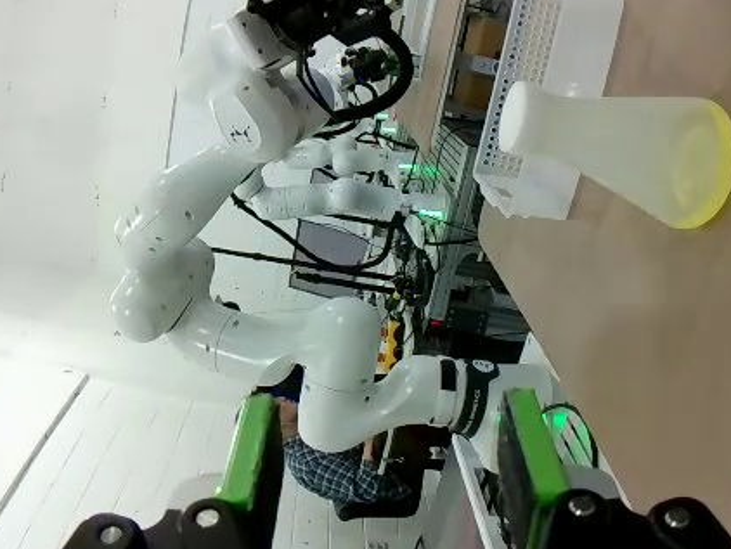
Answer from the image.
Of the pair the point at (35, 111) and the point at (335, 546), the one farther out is the point at (35, 111).
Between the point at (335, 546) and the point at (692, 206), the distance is 9 ft.
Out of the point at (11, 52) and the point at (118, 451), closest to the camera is the point at (118, 451).
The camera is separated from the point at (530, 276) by 3 ft.
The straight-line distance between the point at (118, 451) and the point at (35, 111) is 9 ft.
